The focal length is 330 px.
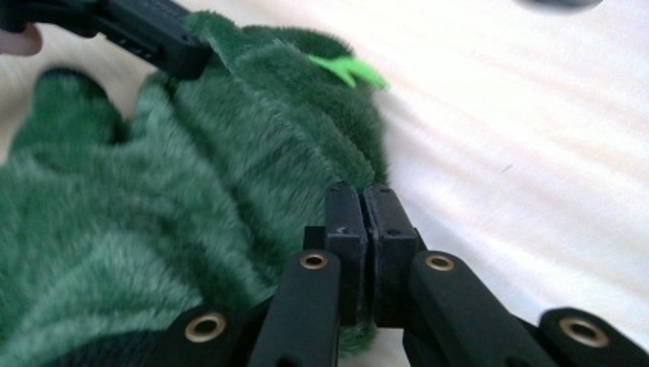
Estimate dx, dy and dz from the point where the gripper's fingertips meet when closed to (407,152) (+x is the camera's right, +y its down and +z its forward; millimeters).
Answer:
(28, -20, 34)

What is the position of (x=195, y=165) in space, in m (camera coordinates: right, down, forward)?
(-0.042, -0.006, 0.107)

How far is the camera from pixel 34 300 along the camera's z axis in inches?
2.84

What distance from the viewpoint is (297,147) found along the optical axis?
0.122 meters

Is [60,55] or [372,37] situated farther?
[60,55]

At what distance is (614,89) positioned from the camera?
0.148 m

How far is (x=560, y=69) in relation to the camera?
0.158 m

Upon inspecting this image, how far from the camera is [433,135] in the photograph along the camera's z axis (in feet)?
0.488

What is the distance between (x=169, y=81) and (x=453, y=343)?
138 mm

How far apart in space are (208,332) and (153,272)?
0.097 ft

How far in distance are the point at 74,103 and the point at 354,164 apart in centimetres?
11.3

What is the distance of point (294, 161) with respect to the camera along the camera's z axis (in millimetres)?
122

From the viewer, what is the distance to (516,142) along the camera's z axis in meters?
0.141

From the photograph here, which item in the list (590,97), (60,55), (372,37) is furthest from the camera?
(60,55)

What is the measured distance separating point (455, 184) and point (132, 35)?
0.146 m

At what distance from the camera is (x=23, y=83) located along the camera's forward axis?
0.211 metres

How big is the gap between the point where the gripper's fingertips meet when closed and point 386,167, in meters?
0.037

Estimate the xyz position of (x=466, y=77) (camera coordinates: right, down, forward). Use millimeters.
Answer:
(70, -52, 163)

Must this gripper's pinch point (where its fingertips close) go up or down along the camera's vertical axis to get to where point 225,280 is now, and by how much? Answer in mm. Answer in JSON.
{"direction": "down", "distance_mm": 19}

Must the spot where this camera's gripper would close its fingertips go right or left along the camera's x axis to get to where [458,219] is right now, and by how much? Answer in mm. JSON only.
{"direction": "right", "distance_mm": 43}

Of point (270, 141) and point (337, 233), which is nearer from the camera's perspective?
point (337, 233)

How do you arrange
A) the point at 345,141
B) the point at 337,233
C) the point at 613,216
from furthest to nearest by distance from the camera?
the point at 613,216, the point at 345,141, the point at 337,233

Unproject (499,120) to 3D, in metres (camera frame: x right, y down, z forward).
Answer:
(0.079, -0.028, 0.148)

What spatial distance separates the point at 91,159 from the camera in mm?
94

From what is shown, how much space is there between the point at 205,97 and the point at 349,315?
4.01 inches

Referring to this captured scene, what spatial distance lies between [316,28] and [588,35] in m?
0.142

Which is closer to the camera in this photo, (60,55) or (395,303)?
(395,303)
